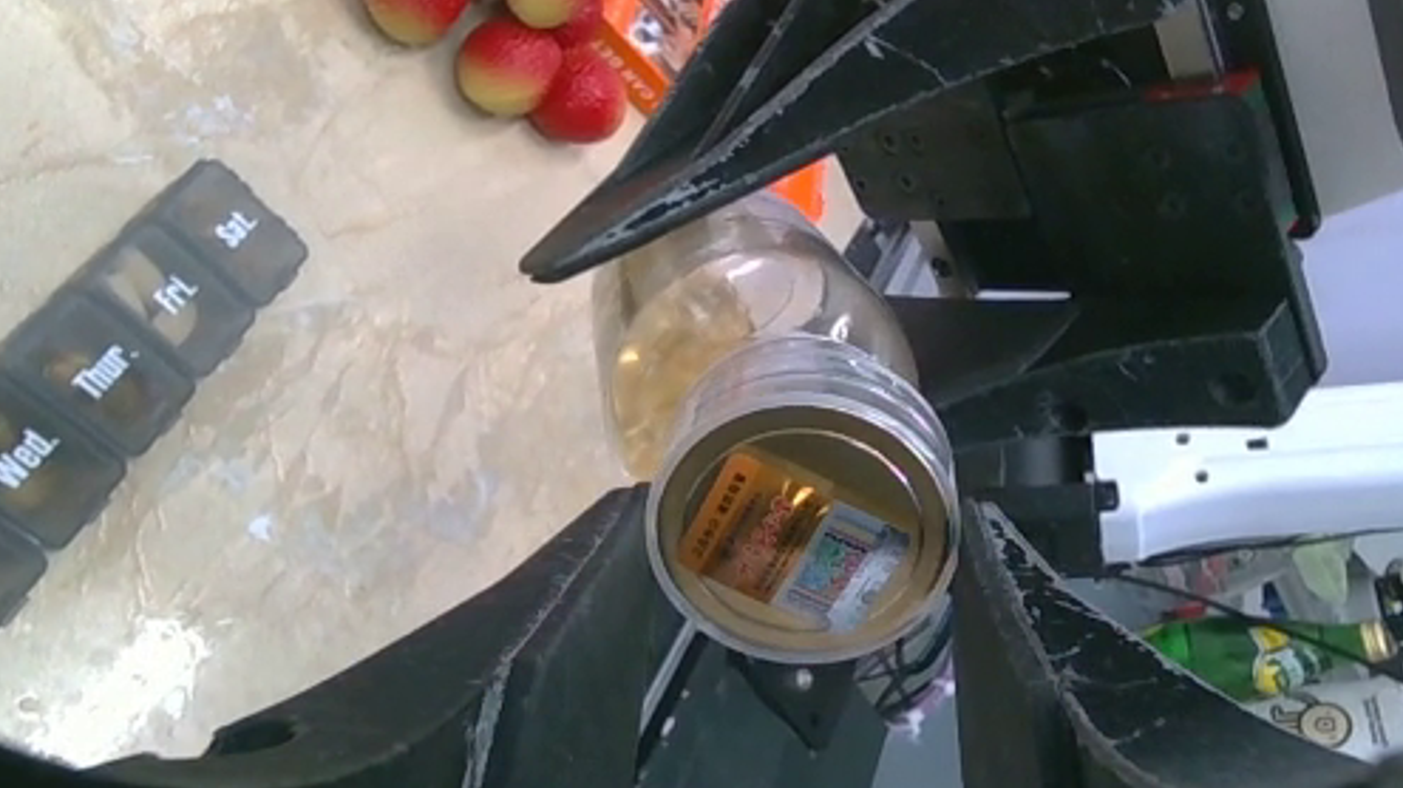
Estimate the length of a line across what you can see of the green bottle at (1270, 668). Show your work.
Physical size ≈ 4.7 cm
Edges: (1270, 696), (1271, 628)
Size in pixels = √((1271 − 1270)² + (696 − 628)²) = 68 px
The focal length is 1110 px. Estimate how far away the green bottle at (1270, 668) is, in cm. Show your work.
Depth = focal length × physical size / size in pixels = 1110 × 4.7 / 68 = 76.7 cm
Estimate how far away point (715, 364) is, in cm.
15.3
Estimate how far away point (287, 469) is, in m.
0.329
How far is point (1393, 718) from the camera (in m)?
0.790
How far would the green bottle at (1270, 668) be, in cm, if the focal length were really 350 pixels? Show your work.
Depth = focal length × physical size / size in pixels = 350 × 4.7 / 68 = 24.2 cm
